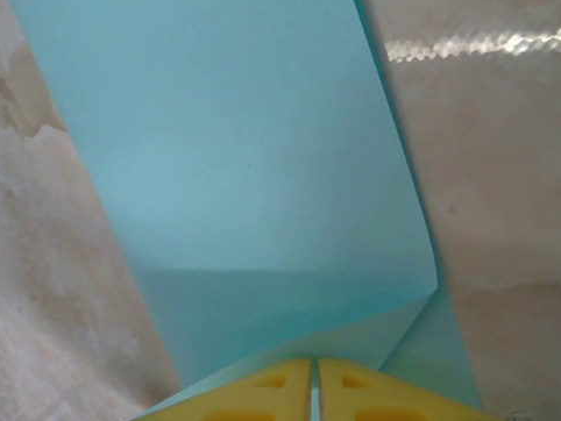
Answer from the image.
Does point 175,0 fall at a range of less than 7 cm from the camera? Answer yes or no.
no

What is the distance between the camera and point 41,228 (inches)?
7 in

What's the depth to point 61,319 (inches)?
8 in

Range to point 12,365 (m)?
0.28 m

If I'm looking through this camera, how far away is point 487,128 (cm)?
7 cm

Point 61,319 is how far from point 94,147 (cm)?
10 cm

